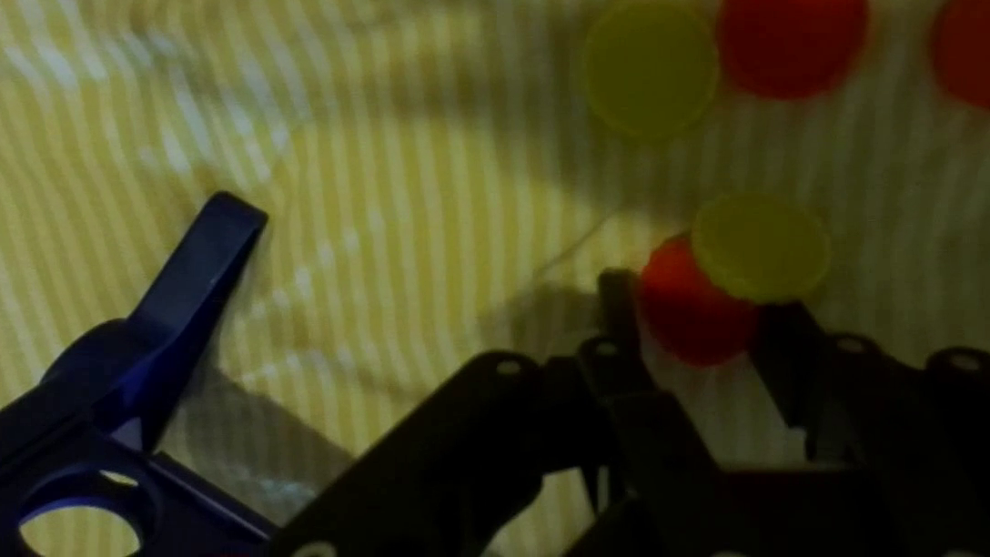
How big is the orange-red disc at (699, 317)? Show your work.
Actual size ≈ 3.0 cm
Edge pixels: (647, 264), (736, 355)
Size in the image = sqrt((736 - 647)^2 + (355 - 264)^2) = 127 px
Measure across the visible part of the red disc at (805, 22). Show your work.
Actual size ≈ 3.2 cm
Edge pixels: (718, 22), (867, 22)
Size in the image = 867 - 718 = 149 px
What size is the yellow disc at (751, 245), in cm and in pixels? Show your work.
Actual size ≈ 3.0 cm
Edge pixels: (693, 227), (827, 270)
Size in the image = sqrt((827 - 693)^2 + (270 - 227)^2) = 141 px
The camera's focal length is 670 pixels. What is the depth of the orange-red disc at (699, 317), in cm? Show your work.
Distance from the camera = focal length * actual size / size in the image = 670 * 3.0 / 127 = 15.8 cm
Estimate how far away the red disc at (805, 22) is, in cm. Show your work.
Distance from the camera = focal length * actual size / size in the image = 670 * 3.2 / 149 = 14.4 cm
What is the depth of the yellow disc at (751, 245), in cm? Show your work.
Distance from the camera = focal length * actual size / size in the image = 670 * 3.0 / 141 = 14.3 cm
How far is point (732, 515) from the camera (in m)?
0.076
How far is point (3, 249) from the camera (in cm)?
19.2
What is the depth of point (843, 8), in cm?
14.4
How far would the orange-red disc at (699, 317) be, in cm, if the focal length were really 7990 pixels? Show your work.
Distance from the camera = focal length * actual size / size in the image = 7990 * 3.0 / 127 = 188.7 cm
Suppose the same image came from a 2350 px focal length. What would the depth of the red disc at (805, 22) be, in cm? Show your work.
Distance from the camera = focal length * actual size / size in the image = 2350 * 3.2 / 149 = 50.5 cm
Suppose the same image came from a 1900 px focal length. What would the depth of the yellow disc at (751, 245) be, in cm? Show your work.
Distance from the camera = focal length * actual size / size in the image = 1900 * 3.0 / 141 = 40.4 cm
